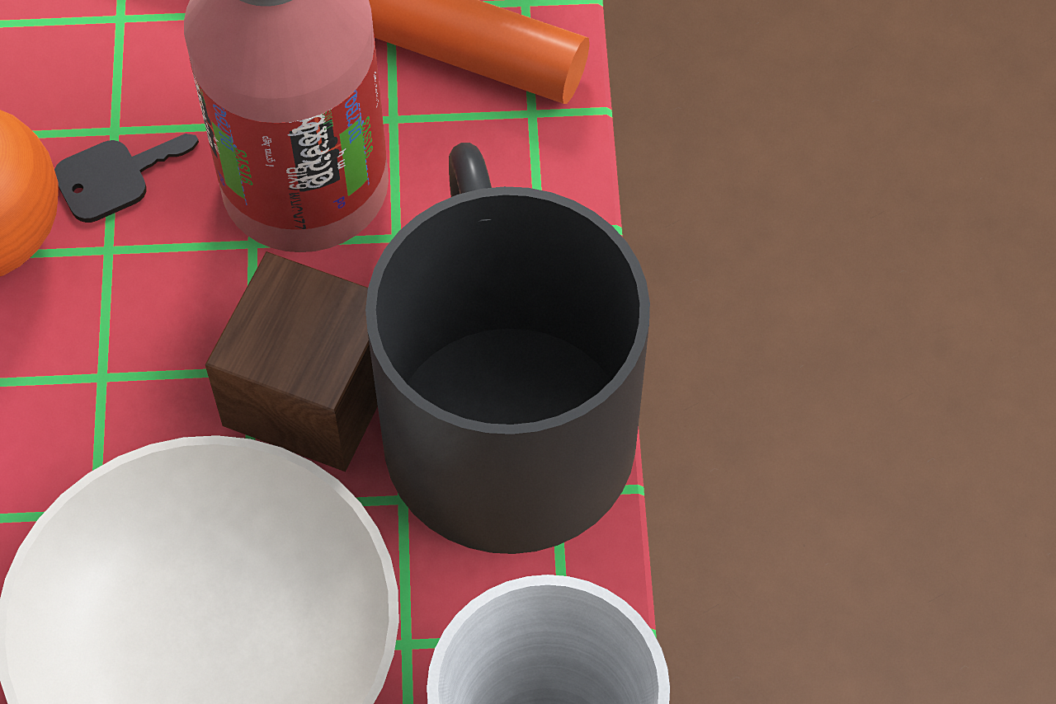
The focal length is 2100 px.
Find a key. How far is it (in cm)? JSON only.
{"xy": [111, 176], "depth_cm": 73.3}
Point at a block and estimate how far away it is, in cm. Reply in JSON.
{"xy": [297, 363], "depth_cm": 65.1}
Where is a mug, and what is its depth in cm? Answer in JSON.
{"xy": [507, 352], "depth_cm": 69.8}
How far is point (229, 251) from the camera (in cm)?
72.2
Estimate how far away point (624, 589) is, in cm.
66.3
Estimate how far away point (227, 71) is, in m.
0.64
